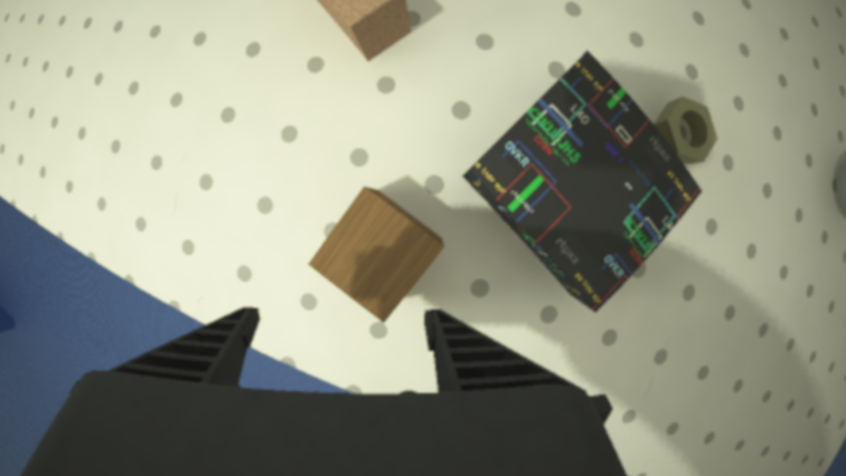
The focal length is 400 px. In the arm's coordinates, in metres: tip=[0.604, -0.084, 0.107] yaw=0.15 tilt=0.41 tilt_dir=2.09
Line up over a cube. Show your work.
Cube: pixel (377, 252)
Where the gripper would land: (375, 273)
Gap right in the picture ≈ 0.001 m
Gap up in the picture ≈ 0.010 m
Picture right, in the arm's axes = (cos(yaw), sin(yaw)) = (cos(0.15), sin(0.15)) = (0.989, 0.149)
Picture up, in the arm's axes = (-sin(yaw), cos(yaw)) = (-0.149, 0.989)
Move = gap right * picture right + gap up * picture up = 0.001 * (0.989, 0.149) + 0.010 * (-0.149, 0.989) = (-0.001, 0.010) m
Goal = tip + move = (0.604, -0.084) + (-0.001, 0.010) = (0.603, -0.074) m
Length of the move = sqrt((-0.001)^2 + 0.010^2) = 0.010 m
Already lined up (within 0.02 m)? 0.010 < 0.02, so yes
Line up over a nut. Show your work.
Nut: pixel (695, 125)
Where the gripper would land: (375, 273)
Gap right in the picture ≈ 0.212 m
Gap up in the picture ≈ 0.095 m
Picture right, in the arm's axes = (cos(yaw), sin(yaw)) = (cos(0.15), sin(0.15)) = (0.989, 0.149)
Picture up, in the arm's axes = (-sin(yaw), cos(yaw)) = (-0.149, 0.989)
Move = gap right * picture right + gap up * picture up = 0.212 * (0.989, 0.149) + 0.095 * (-0.149, 0.989) = (0.196, 0.126) m
Goal = tip + move = (0.604, -0.084) + (0.196, 0.126) = (0.800, 0.042) m
Length of the move = sqrt(0.196^2 + 0.126^2) = 0.233 m
Already lined up (within 0.02 m)? 0.233 >= 0.02, so no
